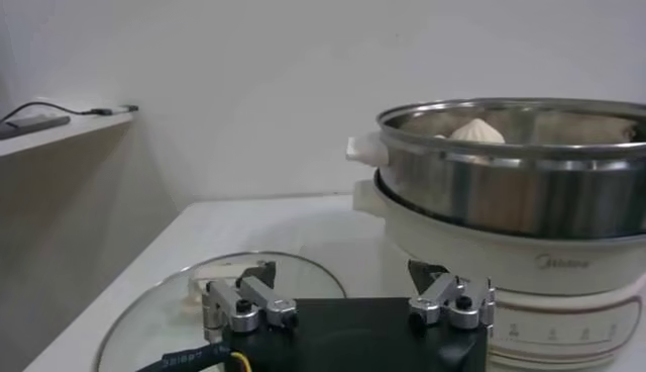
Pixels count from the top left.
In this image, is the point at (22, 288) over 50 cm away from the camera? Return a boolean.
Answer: True
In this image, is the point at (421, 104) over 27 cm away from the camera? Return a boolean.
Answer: True
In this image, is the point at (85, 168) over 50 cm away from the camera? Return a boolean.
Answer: True
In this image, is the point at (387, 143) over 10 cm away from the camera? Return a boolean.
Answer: True
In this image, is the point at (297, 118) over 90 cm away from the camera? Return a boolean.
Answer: False
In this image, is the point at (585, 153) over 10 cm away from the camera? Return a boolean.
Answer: True
